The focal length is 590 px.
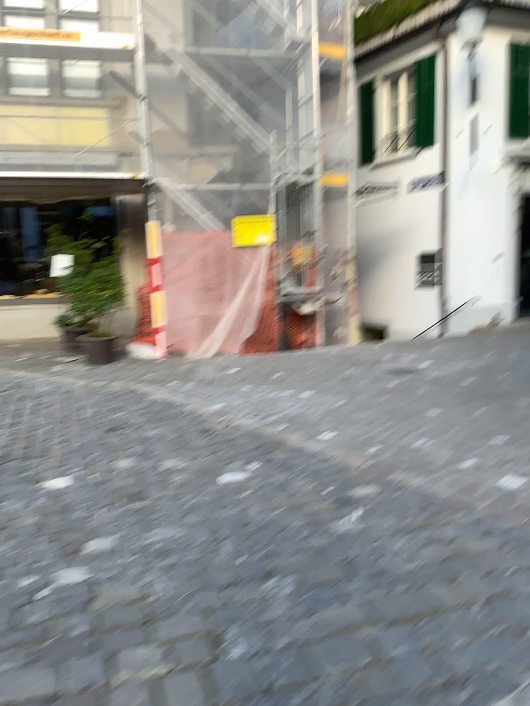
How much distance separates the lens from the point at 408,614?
207cm

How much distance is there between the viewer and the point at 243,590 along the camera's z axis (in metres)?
2.23

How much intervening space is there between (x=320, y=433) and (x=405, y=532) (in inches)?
70.0

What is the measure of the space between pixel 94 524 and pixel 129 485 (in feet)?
1.76

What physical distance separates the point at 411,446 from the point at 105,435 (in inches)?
89.3

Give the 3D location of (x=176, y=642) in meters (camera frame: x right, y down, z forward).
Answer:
(-0.29, 0.98, 1.93)

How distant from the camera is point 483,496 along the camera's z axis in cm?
315

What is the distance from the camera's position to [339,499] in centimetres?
313

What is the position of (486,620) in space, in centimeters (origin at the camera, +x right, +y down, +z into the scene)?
(78, 96, 204)

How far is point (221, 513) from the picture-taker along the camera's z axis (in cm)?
297

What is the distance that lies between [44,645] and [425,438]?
2.98m

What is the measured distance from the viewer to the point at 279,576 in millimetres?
2326

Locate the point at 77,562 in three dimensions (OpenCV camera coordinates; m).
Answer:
(-0.79, 0.92, 2.47)

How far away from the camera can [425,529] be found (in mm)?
2758

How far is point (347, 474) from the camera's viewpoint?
353 centimetres

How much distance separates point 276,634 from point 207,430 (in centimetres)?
273

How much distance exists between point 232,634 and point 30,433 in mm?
3189

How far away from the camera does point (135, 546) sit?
103 inches
